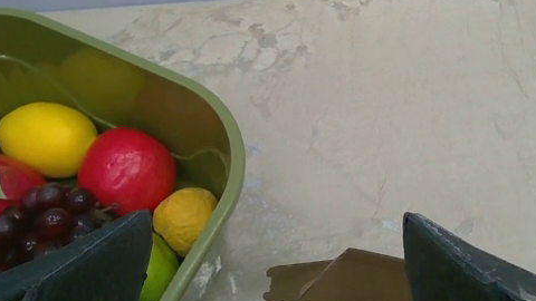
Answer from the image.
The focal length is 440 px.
If I crop the image to keep only what lies left of the gripper, will the fruit at column 125, row 170 still be in the crop?
A: yes
B: no
Answer:
A
If the camera were level and pointing due north, would the fruit at column 125, row 170 be toward the east or west?
A: east
B: west
Answer:
B
